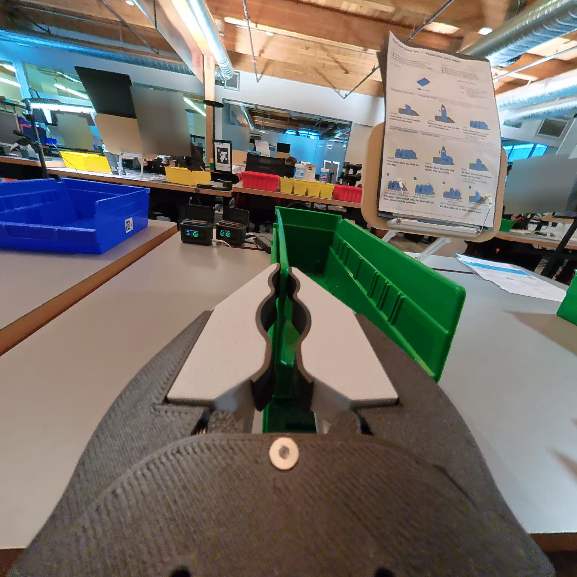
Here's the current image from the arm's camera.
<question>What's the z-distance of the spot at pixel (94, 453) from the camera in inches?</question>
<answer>About 2.1 inches.</answer>
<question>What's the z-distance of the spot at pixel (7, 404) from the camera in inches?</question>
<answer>About 8.0 inches.</answer>
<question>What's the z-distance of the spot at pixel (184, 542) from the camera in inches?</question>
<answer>About 1.5 inches.</answer>
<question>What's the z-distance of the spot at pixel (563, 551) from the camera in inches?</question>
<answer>About 7.4 inches.</answer>
